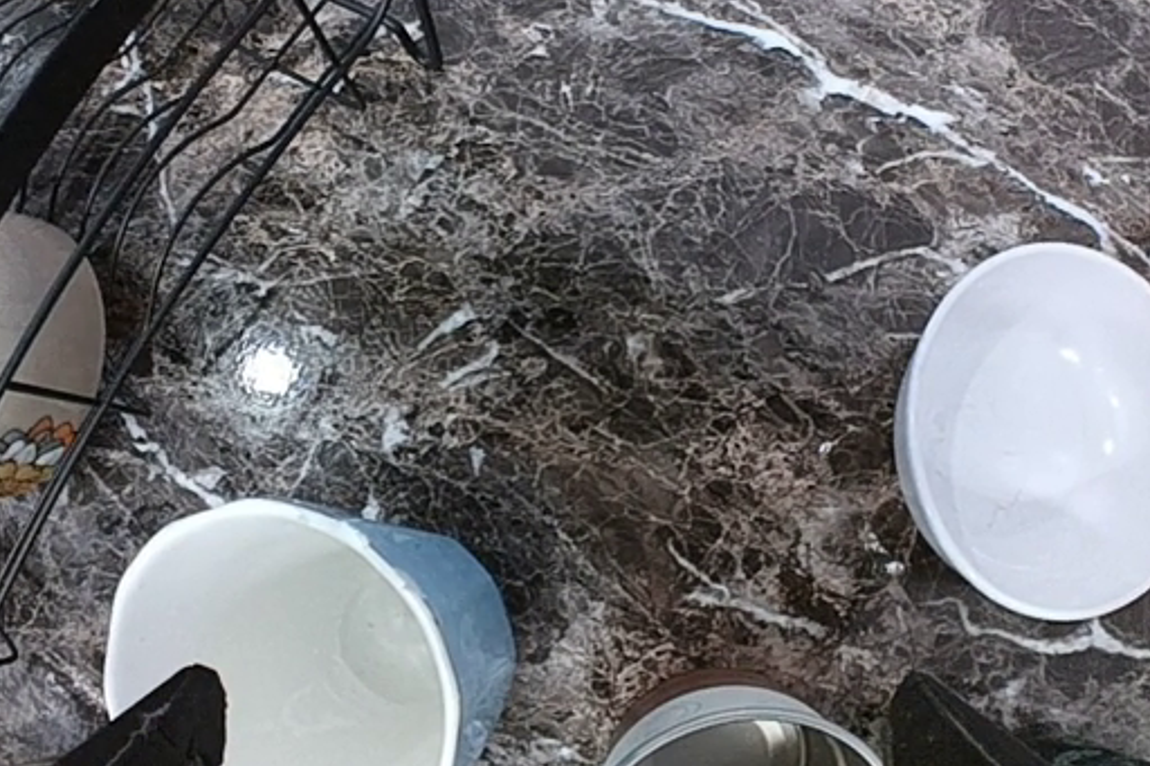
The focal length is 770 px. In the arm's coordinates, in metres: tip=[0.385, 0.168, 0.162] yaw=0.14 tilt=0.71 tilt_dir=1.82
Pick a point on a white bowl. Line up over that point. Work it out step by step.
White bowl: at (1052, 418)
Going straight down, the gripper lands at: (602, 616)
Error right in the image ≈ 0.156 m
Error up in the image ≈ 0.057 m
Image right, in the arm's axes = (cos(yaw), sin(yaw)) = (cos(0.14), sin(0.14)) = (0.990, 0.140)
Image up, in the arm's axes = (-sin(yaw), cos(yaw)) = (-0.140, 0.990)
Move = error right × image right + error up × image up = 0.156 × (0.990, 0.140) + 0.057 × (-0.140, 0.990) = (0.146, 0.078) m
New position = tip + move = (0.385, 0.168) + (0.146, 0.078) = (0.531, 0.246) m
Distance to move = √(0.146² + 0.078²) = 0.166 m
Lined up before moving (within 0.02 m)? 0.166 ≥ 0.02, so no
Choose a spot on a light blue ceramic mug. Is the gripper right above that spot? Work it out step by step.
Light blue ceramic mug: at (358, 643)
Going straight down, the gripper lands at: (602, 616)
Error right in the image ≈ -0.079 m
Error up in the image ≈ -0.010 m
Image right, in the arm's axes = (cos(yaw), sin(yaw)) = (cos(0.14), sin(0.14)) = (0.990, 0.140)
Image up, in the arm's axes = (-sin(yaw), cos(yaw)) = (-0.140, 0.990)
Move = error right × image right + error up × image up = -0.079 × (0.990, 0.140) + (-0.010) × (-0.140, 0.990) = (-0.077, -0.021) m
New position = tip + move = (0.385, 0.168) + (-0.077, -0.021) = (0.308, 0.147) m
Distance to move = √((-0.077)² + (-0.021)²) = 0.080 m
Lined up (within 0.02 m)? 0.080 ≥ 0.02, so no
